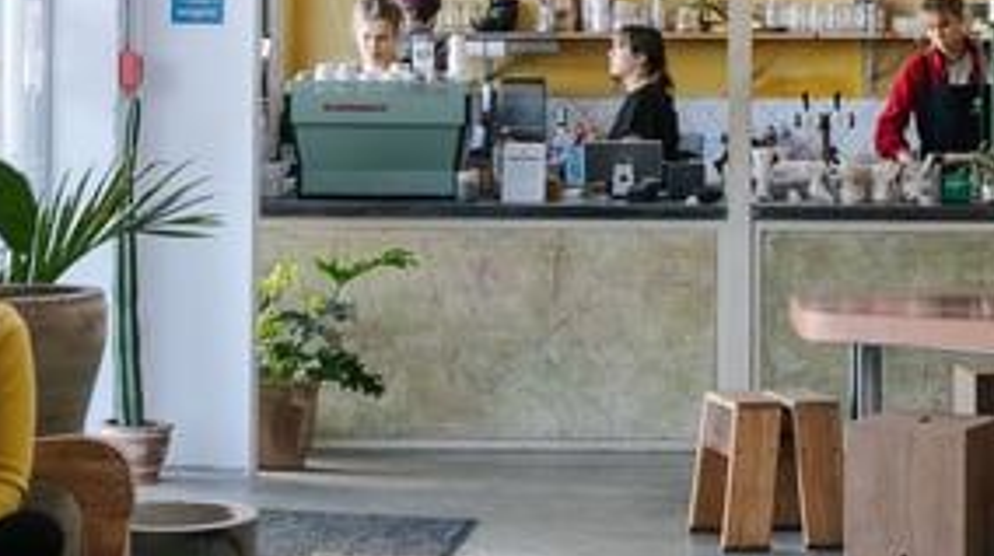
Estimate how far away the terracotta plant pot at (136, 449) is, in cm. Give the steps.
Edge pixels: (99, 432), (173, 432)
True size ≈ 24.1 cm
Size in pixels = 173 − 99 = 74 px
Focal length ≈ 3040 px
Distance from the camera = focal length × true size ÷ size in pixels = 3040 × 24.1 ÷ 74 = 990.1 cm
